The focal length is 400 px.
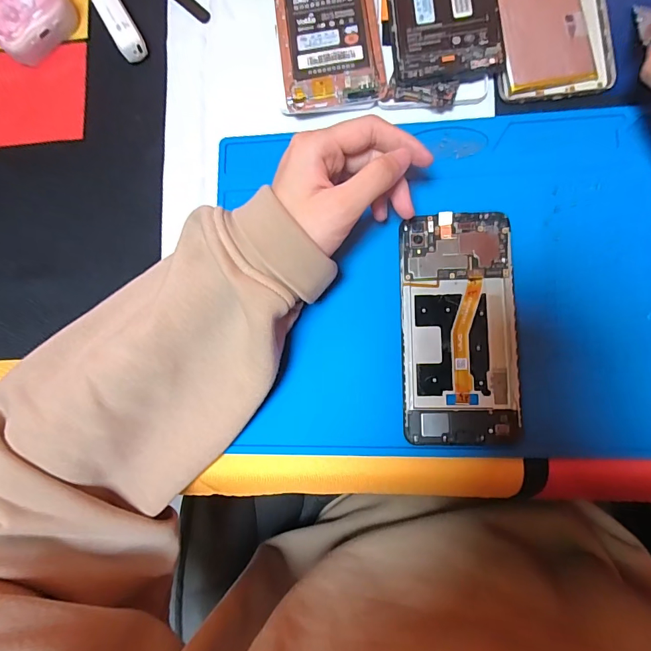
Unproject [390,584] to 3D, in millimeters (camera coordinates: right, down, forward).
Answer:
(52, 209, 309)

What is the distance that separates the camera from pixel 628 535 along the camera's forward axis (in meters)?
0.360

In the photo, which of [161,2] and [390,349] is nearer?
[390,349]

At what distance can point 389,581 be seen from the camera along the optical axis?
0.311m

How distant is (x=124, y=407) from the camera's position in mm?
237

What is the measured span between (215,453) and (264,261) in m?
0.131

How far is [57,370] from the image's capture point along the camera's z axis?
0.251 m

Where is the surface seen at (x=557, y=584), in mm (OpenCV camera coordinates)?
(187, 210, 309)

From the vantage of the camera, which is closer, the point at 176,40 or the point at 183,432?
the point at 183,432

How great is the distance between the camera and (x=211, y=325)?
0.763 ft

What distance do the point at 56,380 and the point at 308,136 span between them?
204 millimetres

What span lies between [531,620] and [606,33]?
414mm

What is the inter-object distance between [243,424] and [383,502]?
8.24 inches

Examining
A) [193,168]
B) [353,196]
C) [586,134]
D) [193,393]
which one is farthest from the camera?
[193,168]

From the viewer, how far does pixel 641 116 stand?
0.897 ft

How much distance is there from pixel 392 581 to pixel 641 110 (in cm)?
38.2

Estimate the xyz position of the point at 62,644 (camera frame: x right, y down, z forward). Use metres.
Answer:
(-0.131, 0.159, 0.192)

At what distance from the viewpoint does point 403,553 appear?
13.05 inches

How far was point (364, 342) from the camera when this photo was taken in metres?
0.269

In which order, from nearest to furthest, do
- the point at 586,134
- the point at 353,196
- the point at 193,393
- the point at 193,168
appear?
the point at 353,196
the point at 193,393
the point at 586,134
the point at 193,168

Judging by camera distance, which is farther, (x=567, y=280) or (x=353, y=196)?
(x=567, y=280)

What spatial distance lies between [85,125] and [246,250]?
212mm

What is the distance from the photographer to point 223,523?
441mm
